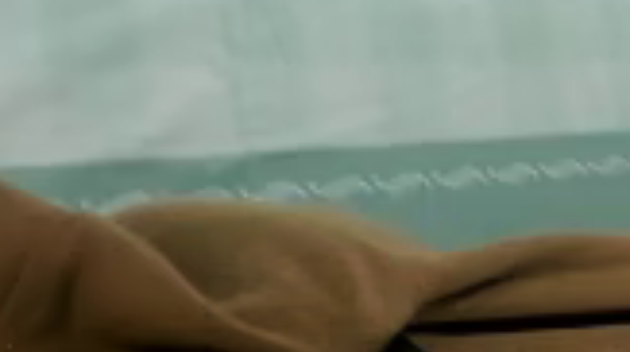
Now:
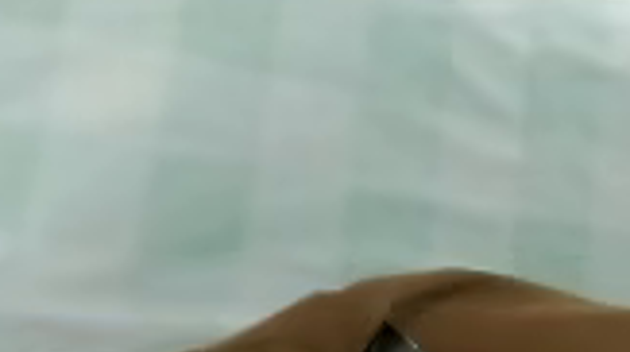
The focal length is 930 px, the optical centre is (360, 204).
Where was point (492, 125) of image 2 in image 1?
out of view
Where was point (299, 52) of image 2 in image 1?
out of view
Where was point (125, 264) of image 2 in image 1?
out of view
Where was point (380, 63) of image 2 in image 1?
out of view
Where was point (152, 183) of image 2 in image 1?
out of view
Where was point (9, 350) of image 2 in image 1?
out of view
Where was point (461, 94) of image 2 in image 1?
out of view
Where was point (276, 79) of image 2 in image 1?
out of view
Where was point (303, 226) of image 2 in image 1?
out of view
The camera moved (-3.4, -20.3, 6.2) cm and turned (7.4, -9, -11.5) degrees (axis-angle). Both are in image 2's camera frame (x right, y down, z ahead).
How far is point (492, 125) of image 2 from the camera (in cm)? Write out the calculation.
In image 1: out of view, so can't triangulate
Depth ~ 41.0 cm
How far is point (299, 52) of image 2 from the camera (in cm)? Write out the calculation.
In image 1: out of view, so can't triangulate
Depth ~ 38.0 cm
